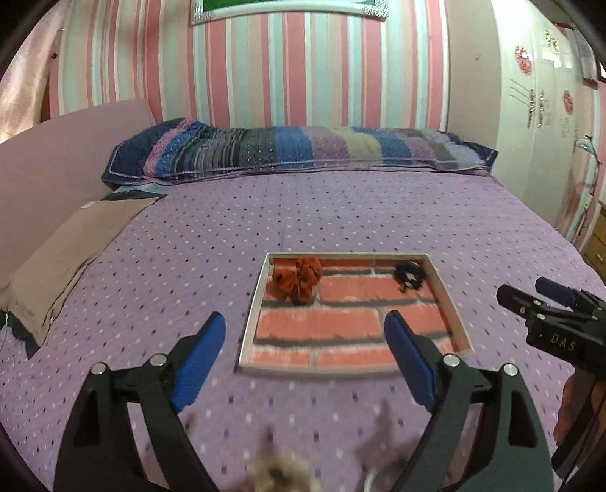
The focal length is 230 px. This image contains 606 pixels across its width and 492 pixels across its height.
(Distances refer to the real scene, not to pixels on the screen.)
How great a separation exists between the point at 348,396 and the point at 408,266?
0.277 metres

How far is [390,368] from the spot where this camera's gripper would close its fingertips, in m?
0.201

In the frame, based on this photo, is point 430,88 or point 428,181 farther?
point 430,88

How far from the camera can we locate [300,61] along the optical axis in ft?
3.842

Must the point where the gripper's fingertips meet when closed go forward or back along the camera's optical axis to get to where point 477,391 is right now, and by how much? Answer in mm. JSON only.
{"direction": "back", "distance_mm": 78}

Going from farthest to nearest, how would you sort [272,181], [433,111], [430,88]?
[433,111] → [430,88] → [272,181]

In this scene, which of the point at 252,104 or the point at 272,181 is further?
the point at 252,104

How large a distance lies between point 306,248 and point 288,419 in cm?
35.3

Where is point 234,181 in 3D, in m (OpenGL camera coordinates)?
(-0.286, 0.277, -0.911)

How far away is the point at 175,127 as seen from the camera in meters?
1.152

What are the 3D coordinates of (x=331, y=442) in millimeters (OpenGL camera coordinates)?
(32, -224, -199)

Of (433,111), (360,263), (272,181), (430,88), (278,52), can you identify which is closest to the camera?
(360,263)

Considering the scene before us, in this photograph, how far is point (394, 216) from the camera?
62.4 cm

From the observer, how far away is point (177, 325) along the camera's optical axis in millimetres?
340

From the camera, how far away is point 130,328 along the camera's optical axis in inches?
12.62

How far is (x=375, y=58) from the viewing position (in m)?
1.144

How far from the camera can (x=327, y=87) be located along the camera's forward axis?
4.222 feet

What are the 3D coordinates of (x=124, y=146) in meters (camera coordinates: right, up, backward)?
(-0.977, 0.557, -0.903)

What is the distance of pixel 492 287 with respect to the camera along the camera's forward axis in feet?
1.253

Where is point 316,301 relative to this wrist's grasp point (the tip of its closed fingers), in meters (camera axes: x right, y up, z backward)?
(0.022, -0.055, -0.259)

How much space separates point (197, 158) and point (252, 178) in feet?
0.998

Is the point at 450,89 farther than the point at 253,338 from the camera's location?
Yes

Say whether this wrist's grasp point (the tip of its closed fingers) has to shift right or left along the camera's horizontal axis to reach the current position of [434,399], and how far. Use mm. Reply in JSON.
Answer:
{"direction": "right", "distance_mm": 44}

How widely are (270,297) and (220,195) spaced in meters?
0.534

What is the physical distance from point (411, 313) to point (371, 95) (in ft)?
5.029

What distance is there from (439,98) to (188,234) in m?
1.873

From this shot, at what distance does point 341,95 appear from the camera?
4.329ft
